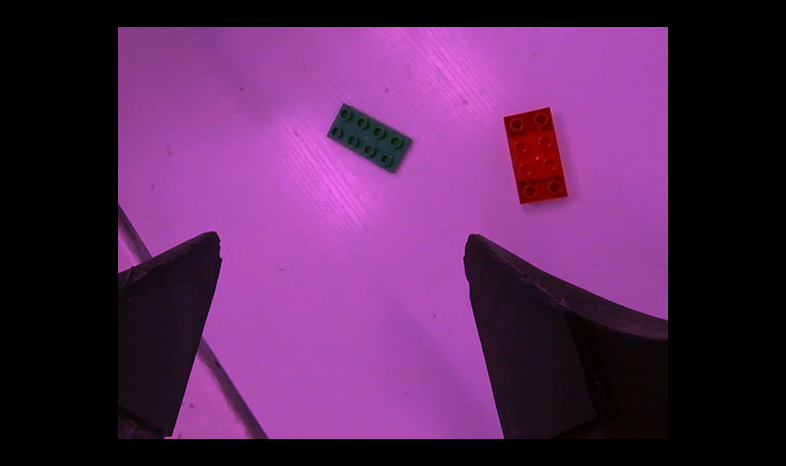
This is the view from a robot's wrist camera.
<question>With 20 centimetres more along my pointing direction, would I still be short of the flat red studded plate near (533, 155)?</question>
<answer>No.</answer>
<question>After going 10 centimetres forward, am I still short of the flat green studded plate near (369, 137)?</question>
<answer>Yes.</answer>
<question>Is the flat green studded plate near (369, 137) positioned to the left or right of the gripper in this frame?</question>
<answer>Right.</answer>
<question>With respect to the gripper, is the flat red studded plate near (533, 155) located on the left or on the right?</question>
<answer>Right.</answer>
